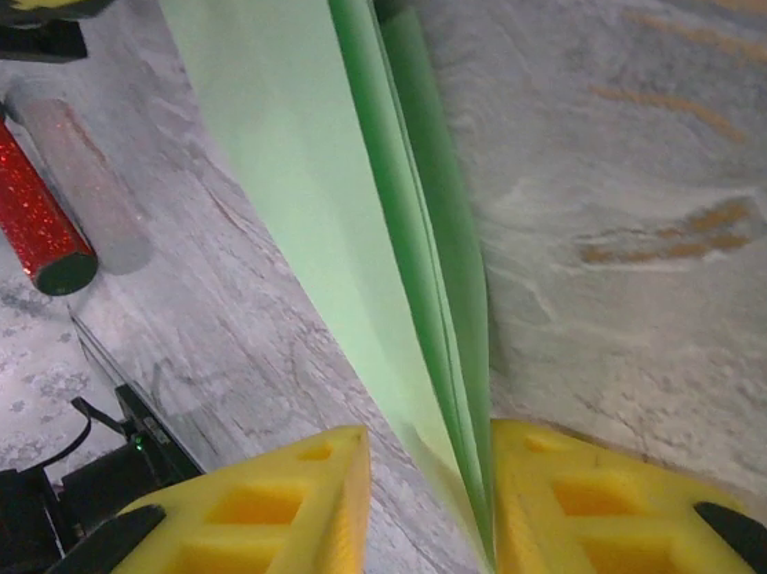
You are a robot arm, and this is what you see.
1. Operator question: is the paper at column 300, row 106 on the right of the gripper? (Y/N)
N
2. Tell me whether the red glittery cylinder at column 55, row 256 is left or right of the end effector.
left
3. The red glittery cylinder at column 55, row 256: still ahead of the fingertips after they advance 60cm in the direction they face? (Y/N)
N
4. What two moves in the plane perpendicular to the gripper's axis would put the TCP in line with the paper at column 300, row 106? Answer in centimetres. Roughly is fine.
2cm left / 5cm up
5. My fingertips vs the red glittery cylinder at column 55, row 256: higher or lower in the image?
lower
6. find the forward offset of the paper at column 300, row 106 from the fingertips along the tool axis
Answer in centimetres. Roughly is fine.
4cm
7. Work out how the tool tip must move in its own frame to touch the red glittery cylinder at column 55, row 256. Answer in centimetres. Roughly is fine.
24cm left / 8cm down / 24cm forward
